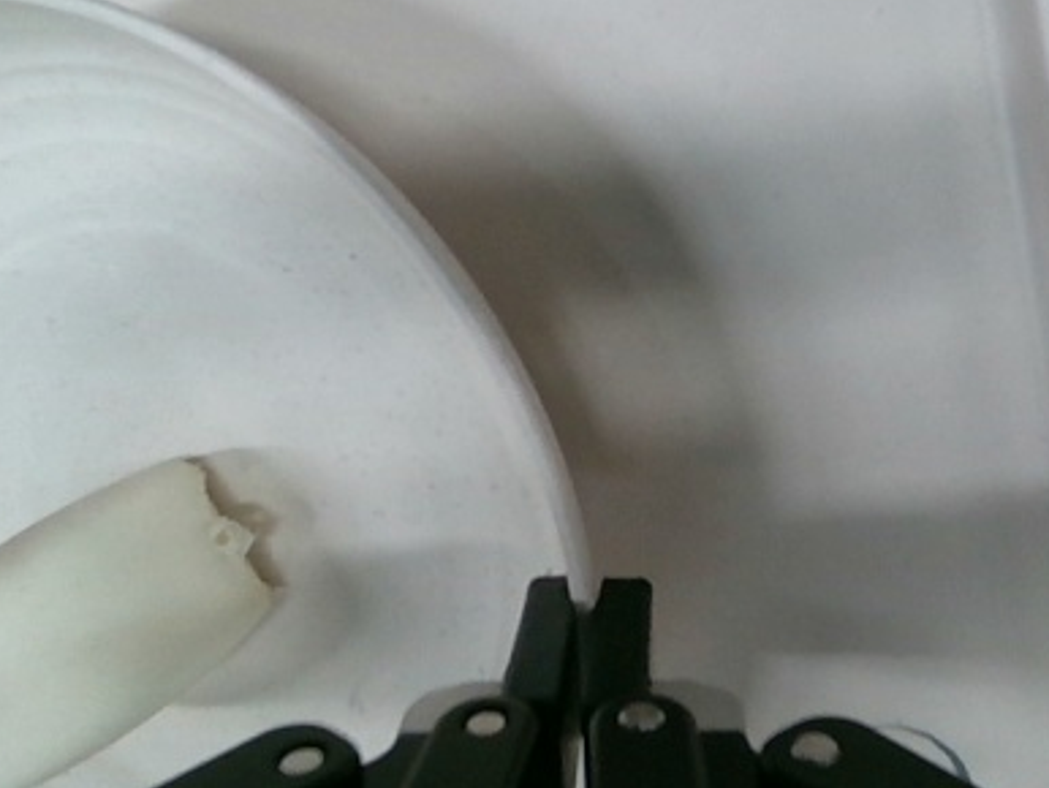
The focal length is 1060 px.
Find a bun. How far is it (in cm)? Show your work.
Pixel: (91, 620)
Opposite edges: (19, 533), (144, 721)
Span in pixels = sqrt((144 - 19)^2 + (721 - 533)^2) = 226 px
Real span: about 3.6 cm
Distance = focal length * real span / span in pixels = 1060 * 3.6 / 226 = 16.9 cm
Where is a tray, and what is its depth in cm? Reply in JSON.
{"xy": [979, 194], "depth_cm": 15.4}
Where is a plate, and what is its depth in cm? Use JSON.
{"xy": [436, 262], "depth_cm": 15.5}
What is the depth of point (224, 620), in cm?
17.7
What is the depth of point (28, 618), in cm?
16.3
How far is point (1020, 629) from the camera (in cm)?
16.1
